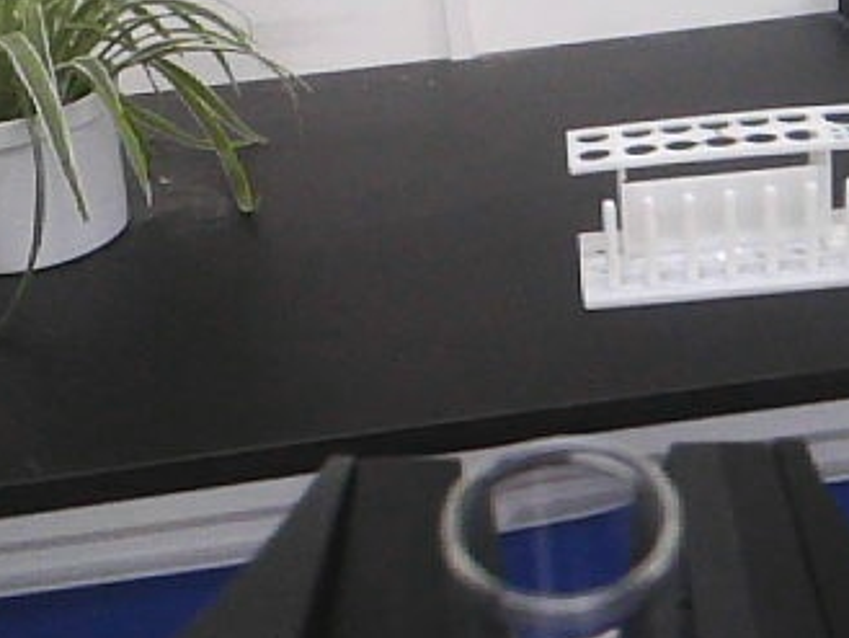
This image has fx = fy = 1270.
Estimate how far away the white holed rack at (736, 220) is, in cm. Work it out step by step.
True size ~ 12.7 cm
Endpoints: (726, 114), (743, 292)
Size in pixels = sqrt((743 - 726)**2 + (292 - 114)**2) = 179 px
Depth = focal length * true size / size in pixels = 1270 * 12.7 / 179 = 90.1 cm
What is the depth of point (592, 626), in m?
0.091
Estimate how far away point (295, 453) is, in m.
0.753
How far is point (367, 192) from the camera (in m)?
1.077
